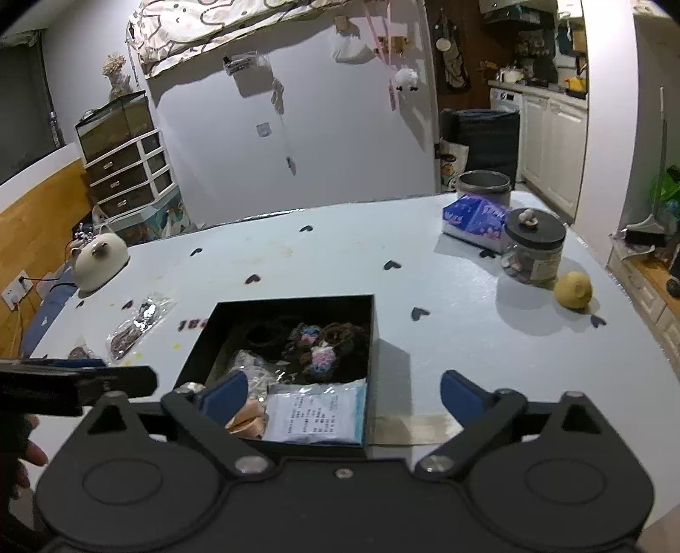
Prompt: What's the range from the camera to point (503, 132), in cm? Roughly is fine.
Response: approx. 112 centimeters

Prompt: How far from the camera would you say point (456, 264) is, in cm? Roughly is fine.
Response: approx. 48 centimeters

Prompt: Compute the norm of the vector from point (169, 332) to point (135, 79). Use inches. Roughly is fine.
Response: approx. 50 inches

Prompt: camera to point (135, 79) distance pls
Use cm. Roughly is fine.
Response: approx. 91 centimeters

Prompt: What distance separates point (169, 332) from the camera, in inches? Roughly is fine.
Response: approx. 18 inches

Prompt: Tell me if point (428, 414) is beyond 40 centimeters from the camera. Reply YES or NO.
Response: NO

